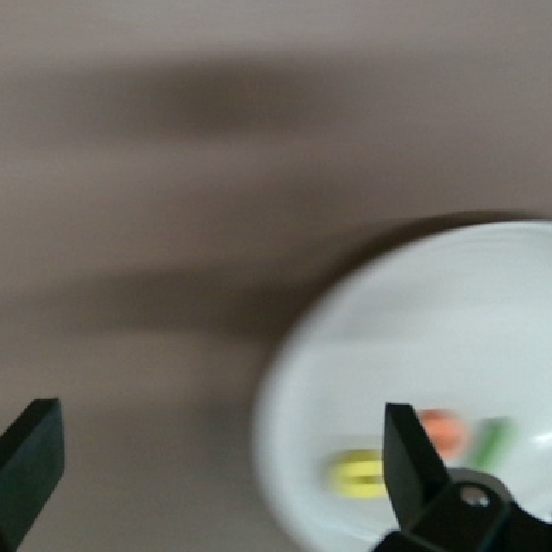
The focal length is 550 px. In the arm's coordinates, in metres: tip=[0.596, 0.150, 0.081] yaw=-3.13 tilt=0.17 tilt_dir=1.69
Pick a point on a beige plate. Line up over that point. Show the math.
Beige plate: pixel (544, 297)
Where the gripper would land: (234, 293)
Gap right in the image ~ 0.140 m
Gap up in the image ~ -0.003 m
Image right, in the arm's axes = (cos(yaw), sin(yaw)) = (cos(-3.13), sin(-3.13)) = (-1.000, -0.012)
Image up, in the arm's axes = (-sin(yaw), cos(yaw)) = (0.012, -1.000)
Move = gap right * image right + gap up * image up = 0.140 * (-1.000, -0.012) + (-0.003) * (0.012, -1.000) = (-0.140, 0.001) m
New position = tip + move = (0.596, 0.150) + (-0.140, 0.001) = (0.456, 0.151) m
Distance to move = sqrt((-0.140)**2 + 0.001**2) = 0.140 m
Already lined up (within 0.02 m)? 0.140 >= 0.02, so no
